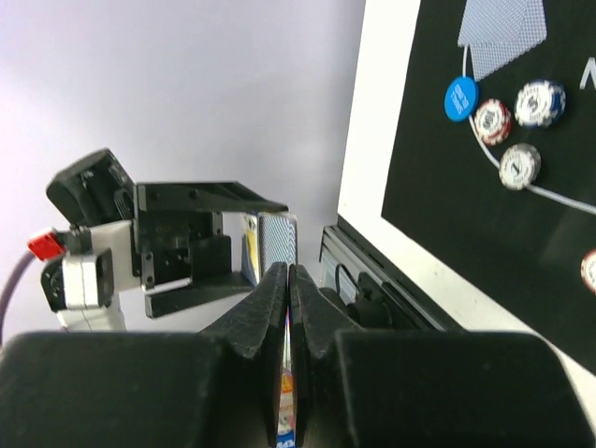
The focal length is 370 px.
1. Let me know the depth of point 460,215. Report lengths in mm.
Its depth is about 448 millimeters.
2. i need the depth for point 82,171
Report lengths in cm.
Maybe 34.1 centimeters.
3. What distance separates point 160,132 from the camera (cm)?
Approximately 66.1 centimeters.
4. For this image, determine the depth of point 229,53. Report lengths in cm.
The depth is 64.8 centimeters.
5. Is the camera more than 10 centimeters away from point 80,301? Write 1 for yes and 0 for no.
1
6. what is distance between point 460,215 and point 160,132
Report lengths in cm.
Close to 51.9 centimeters.
